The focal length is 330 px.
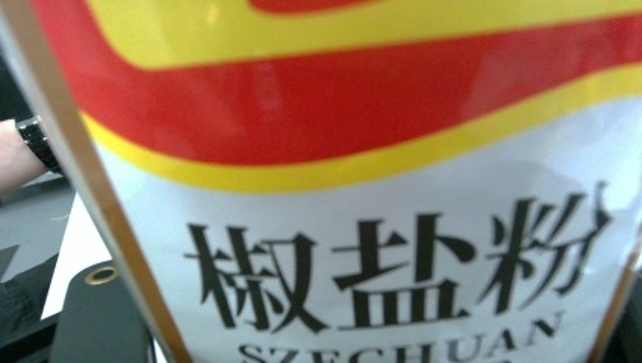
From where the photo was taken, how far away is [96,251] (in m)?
0.221

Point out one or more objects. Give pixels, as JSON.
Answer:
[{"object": "label", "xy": [364, 188]}]

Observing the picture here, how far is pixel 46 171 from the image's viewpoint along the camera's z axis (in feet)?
1.165

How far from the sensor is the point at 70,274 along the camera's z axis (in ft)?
0.682

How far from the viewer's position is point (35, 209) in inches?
61.42

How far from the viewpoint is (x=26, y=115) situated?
0.340 metres

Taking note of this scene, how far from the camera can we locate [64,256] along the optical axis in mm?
219

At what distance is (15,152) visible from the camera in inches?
12.83
